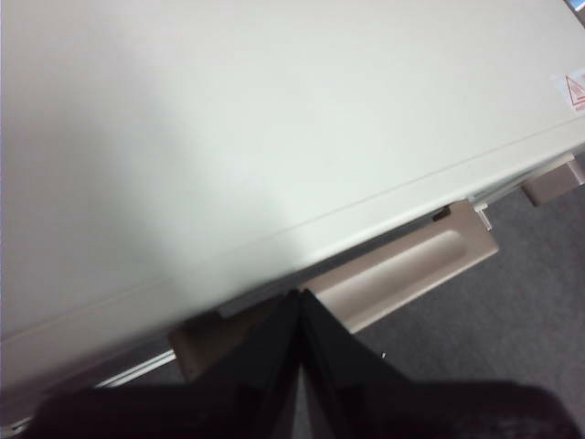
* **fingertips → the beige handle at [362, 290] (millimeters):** 40
